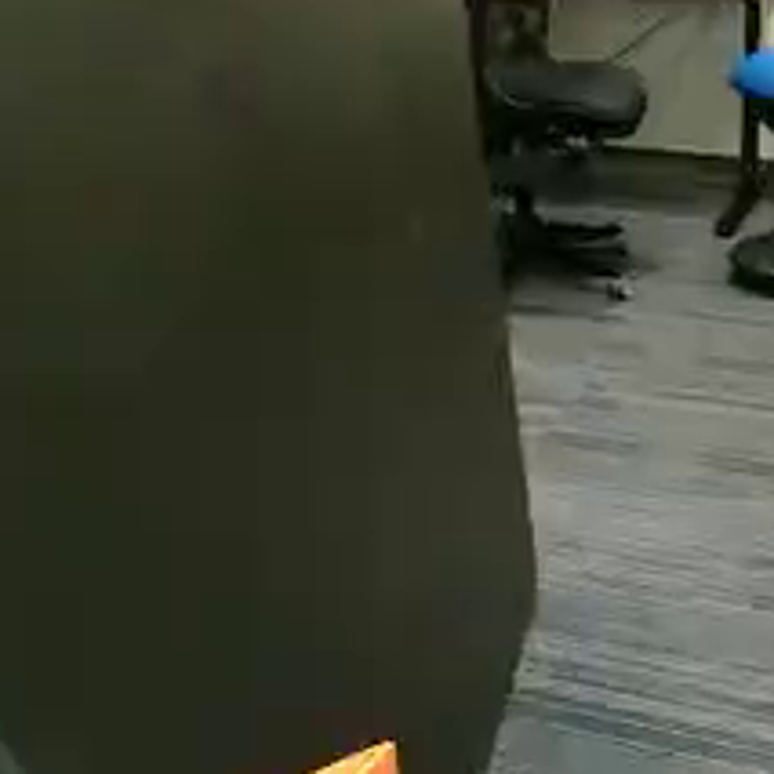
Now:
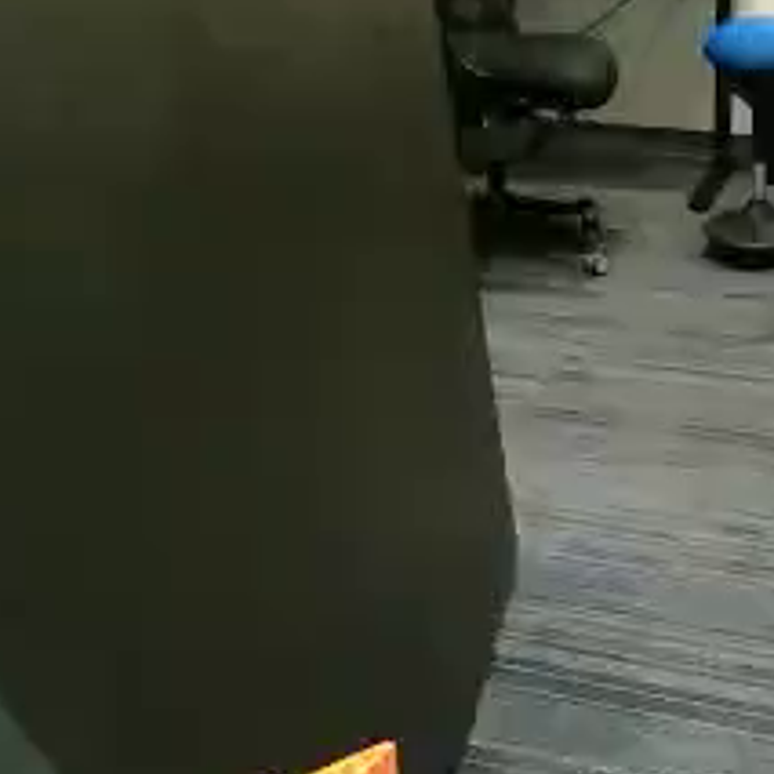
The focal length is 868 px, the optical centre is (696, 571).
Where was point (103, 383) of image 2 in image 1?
[139, 447]
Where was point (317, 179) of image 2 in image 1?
[354, 230]
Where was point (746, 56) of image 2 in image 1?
[773, 85]
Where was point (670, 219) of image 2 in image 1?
[696, 245]
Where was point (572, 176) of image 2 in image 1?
[600, 201]
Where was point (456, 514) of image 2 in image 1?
[480, 549]
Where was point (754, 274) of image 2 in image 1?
out of view
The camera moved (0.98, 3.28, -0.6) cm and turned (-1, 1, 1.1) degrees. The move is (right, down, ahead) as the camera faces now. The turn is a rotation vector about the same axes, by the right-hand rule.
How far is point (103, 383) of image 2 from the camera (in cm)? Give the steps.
In image 1: (139, 447)
Lens distortion: small
Corrected for the turn = (139, 447) rotated by (1, -1, -1.1) degrees = (113, 441)
Disparity in y = 441 − 383 = 58 px
Pixels from centre = 441 − 571 = -130 px
Depth = (focal length × move down − pixels from centre × move ahead) ÷ disparity = (868 × 3.28 − (-130) × (-0.6)) ÷ 58 = (2847.04 − 78) ÷ 58 = 2769.04 ÷ 58 = 47.7 cm
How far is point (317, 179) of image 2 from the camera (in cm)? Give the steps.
In image 1: (354, 230)
Lens distortion: small
Corrected for the turn = (354, 230) rotated by (1, -1, -1.1) degrees = (327, 217)
Disparity in y = 217 − 179 = 38 px
Pixels from centre = 217 − 571 = -354 px
Depth = (focal length × move down − pixels from centre × move ahead) ÷ disparity = (868 × 3.28 − (-354) × (-0.6)) ÷ 38 = (2847.04 − 212.4) ÷ 38 = 2634.64 ÷ 38 = 69.3 cm
